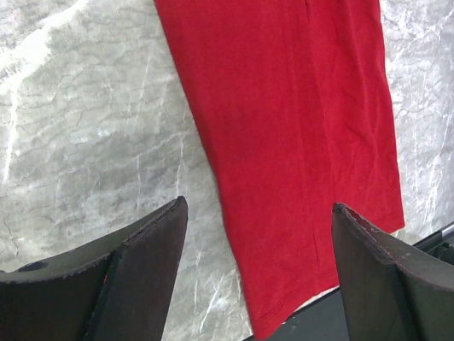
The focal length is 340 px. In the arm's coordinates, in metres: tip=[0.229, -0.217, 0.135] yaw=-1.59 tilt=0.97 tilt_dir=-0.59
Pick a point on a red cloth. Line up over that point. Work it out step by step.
Red cloth: pixel (276, 42)
Going straight down, the gripper lands at: (161, 176)
Offset right in the picture ≈ 0.094 m
Offset up in the picture ≈ 0.108 m
Picture right, in the arm's axes = (cos(yaw), sin(yaw)) = (cos(-1.59), sin(-1.59)) = (-0.019, -1.000)
Picture up, in the arm's axes = (-sin(yaw), cos(yaw)) = (1.000, -0.019)
Move = offset right · picture right + offset up · picture up = 0.094 · (-0.019, -1.000) + 0.108 · (1.000, -0.019) = (0.106, -0.096) m
Target = tip + move = (0.229, -0.217) + (0.106, -0.096) = (0.335, -0.313) m
Length of the move = √(0.106² + (-0.096)²) = 0.143 m
Lined up before moving (within 0.02 m)? 0.143 ≥ 0.02, so no
